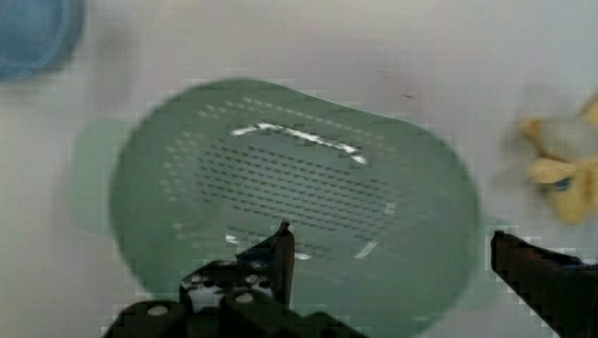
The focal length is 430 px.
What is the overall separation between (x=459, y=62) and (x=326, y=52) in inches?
4.07

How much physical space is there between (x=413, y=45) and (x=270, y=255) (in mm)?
257

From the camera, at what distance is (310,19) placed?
1.083 ft

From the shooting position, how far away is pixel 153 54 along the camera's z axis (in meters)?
0.329

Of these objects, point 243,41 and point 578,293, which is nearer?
point 578,293

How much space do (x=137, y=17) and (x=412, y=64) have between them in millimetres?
212

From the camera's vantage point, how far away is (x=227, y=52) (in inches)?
12.85

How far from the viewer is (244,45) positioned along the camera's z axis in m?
0.326

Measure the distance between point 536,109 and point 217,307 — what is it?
1.022 ft

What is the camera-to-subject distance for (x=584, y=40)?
0.336 meters

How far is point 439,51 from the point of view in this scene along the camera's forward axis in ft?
1.111

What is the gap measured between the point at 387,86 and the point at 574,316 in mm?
235

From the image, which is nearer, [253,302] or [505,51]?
[253,302]

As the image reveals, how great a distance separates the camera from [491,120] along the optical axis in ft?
1.098

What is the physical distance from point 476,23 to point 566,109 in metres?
0.094

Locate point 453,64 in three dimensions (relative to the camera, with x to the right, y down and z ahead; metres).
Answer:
(0.115, -0.078, 0.338)

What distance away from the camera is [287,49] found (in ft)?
1.075

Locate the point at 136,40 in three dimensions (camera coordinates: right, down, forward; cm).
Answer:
(-12.8, -9.4, 33.0)

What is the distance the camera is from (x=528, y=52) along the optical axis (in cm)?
33.7

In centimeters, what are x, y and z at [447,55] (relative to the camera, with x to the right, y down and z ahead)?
(11.1, -8.5, 33.9)

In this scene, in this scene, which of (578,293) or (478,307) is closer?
(578,293)
